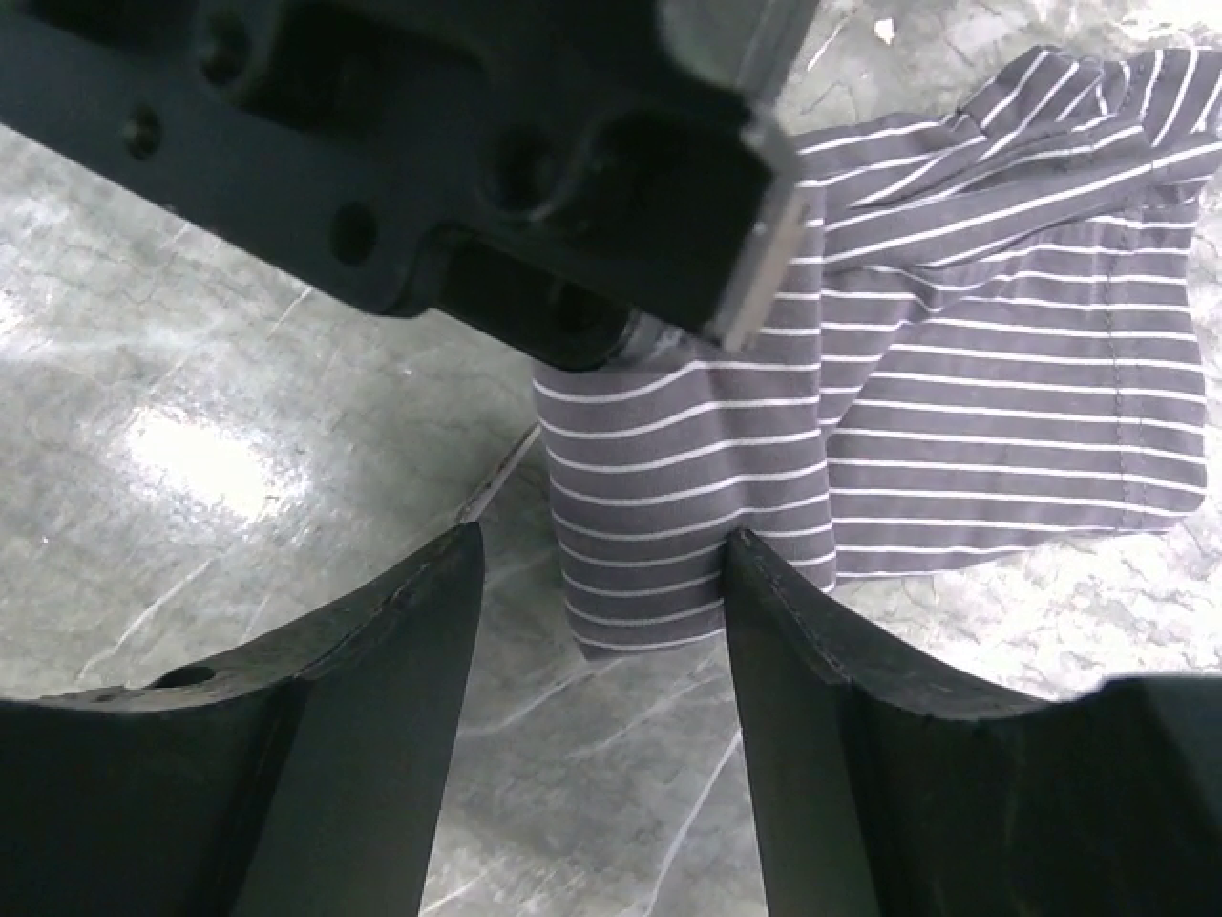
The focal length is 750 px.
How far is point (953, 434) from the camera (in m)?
0.169
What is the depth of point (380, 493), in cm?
15.0
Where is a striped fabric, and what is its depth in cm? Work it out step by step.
Location: (969, 386)
Opposite edges: (845, 128), (951, 568)
Size in the image = sqrt((951 - 845)**2 + (568 - 128)**2) = 453 px
Actual size ~ 10.2 cm
Distance = focal length * actual size / size in the image = 750 * 10.2 / 453 = 16.9 cm
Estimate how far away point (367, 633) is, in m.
0.092
